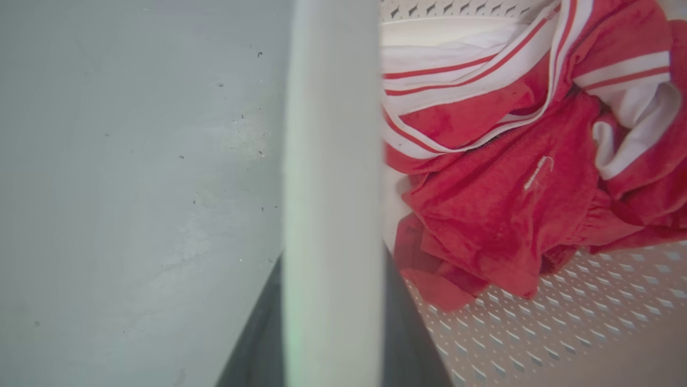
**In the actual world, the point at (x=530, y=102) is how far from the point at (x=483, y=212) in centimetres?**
9.1 centimeters

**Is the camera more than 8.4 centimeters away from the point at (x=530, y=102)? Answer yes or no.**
yes

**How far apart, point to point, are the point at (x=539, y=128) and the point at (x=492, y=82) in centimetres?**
About 4.8 centimeters apart.

